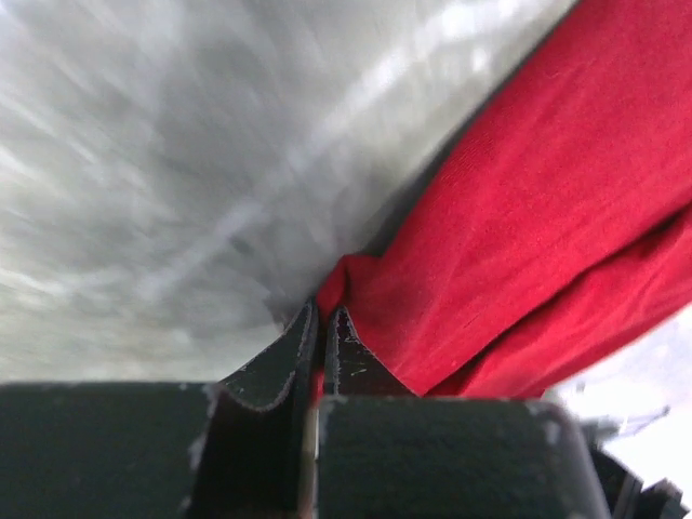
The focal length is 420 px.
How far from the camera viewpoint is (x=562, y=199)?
6.03 inches

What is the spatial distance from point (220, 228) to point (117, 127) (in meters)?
0.04

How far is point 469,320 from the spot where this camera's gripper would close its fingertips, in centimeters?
7.1

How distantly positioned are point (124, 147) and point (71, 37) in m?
0.02

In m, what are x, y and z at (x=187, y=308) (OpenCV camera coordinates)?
(-0.048, 0.014, 0.130)

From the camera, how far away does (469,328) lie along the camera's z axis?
0.19 meters

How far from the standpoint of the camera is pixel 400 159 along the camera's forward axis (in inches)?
4.67

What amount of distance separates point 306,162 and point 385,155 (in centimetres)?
2.2

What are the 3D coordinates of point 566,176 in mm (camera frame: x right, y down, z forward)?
(77, -30, 145)

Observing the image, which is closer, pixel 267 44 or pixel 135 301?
pixel 267 44

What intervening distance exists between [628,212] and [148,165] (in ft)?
0.59

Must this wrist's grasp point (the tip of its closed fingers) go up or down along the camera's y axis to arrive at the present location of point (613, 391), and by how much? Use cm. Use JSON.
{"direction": "down", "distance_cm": 11.4}

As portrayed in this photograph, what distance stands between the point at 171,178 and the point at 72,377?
81mm

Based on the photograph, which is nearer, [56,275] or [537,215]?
[56,275]

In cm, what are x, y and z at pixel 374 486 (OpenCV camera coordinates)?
(0.2, 1.6, 2.9)

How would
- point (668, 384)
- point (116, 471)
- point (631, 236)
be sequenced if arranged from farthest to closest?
point (668, 384) → point (631, 236) → point (116, 471)

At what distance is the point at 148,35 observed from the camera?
0.08m

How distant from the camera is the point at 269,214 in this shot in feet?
0.38

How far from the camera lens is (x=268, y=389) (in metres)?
0.07

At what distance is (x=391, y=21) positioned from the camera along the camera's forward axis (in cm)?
9.1

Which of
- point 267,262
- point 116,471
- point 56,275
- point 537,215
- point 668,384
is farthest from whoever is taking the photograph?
point 668,384

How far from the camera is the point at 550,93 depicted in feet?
0.38

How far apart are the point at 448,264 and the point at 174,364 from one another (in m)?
0.10

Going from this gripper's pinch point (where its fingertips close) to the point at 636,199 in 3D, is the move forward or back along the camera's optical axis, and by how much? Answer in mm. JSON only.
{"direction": "forward", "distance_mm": 20}

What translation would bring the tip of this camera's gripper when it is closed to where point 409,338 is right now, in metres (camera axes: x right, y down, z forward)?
(0.031, 0.012, 0.015)

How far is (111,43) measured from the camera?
76 mm

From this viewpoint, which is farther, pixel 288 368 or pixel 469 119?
pixel 469 119
